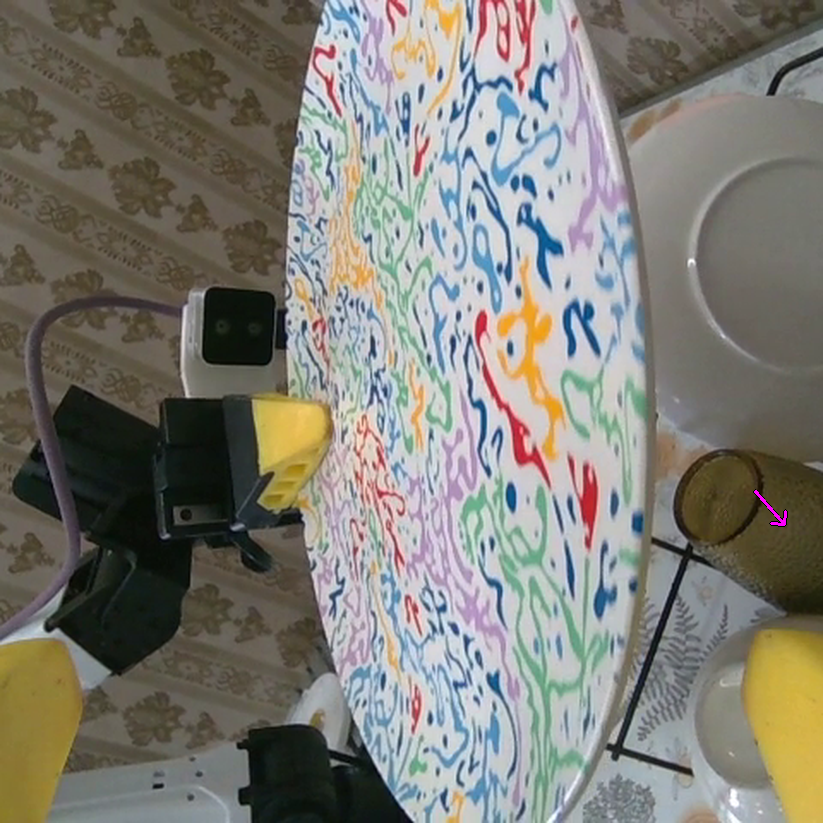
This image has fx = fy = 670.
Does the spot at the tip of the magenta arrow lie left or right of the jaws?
right

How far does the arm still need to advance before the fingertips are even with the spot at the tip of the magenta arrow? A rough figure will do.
approximately 17 centimeters

